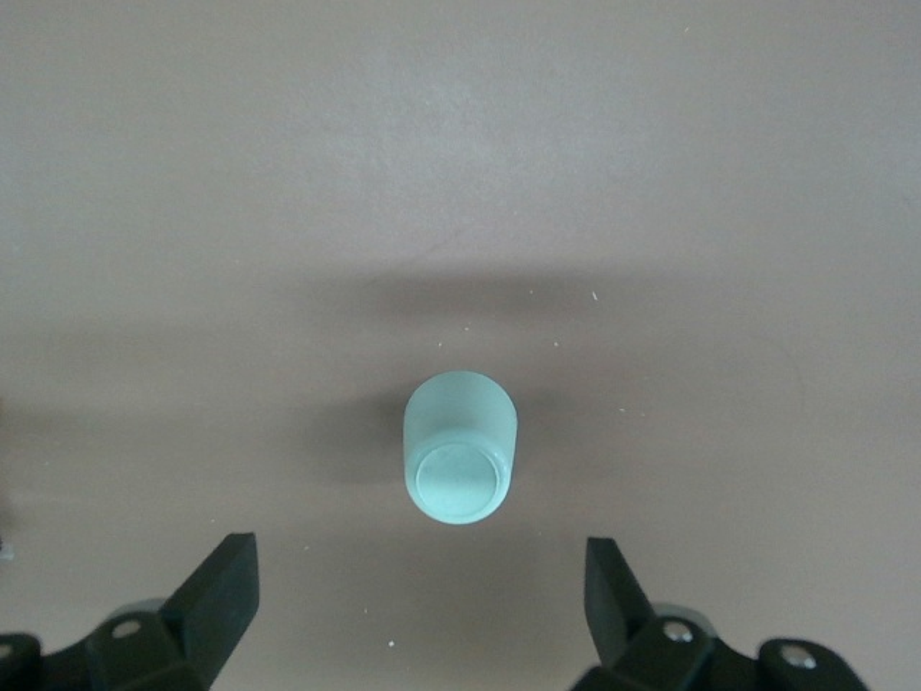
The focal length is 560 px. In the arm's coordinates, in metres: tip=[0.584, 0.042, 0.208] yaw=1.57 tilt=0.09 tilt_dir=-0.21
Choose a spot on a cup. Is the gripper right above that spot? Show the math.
Cup: pixel (461, 451)
Spot straight below the gripper: (449, 377)
Offset right in the image ≈ 0.008 m
Offset up in the image ≈ -0.021 m
Image right, in the arm's axes = (cos(yaw), sin(yaw)) = (cos(1.57), sin(1.57)) = (0.001, 1.000)
Image up, in the arm's axes = (-sin(yaw), cos(yaw)) = (-1.000, 0.001)
Move = offset right · image right + offset up · image up = 0.008 · (0.001, 1.000) + (-0.021) · (-1.000, 0.001) = (0.021, 0.008) m
New position = tip + move = (0.584, 0.042) + (0.021, 0.008) = (0.605, 0.050) m
Distance to move = √(0.021² + 0.008²) = 0.022 m
Lined up (within 0.02 m)? 0.022 ≥ 0.02, so no
